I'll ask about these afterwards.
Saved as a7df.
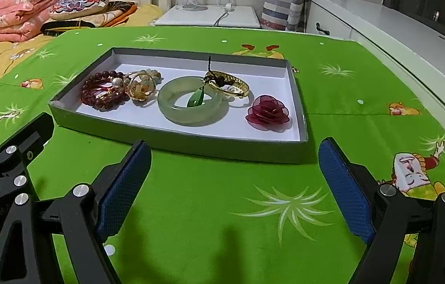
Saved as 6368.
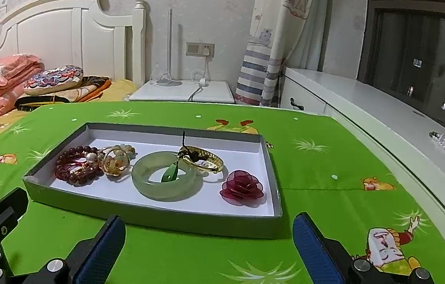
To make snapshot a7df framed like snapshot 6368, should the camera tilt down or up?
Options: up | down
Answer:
up
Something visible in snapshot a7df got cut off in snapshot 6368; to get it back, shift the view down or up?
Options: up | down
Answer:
down
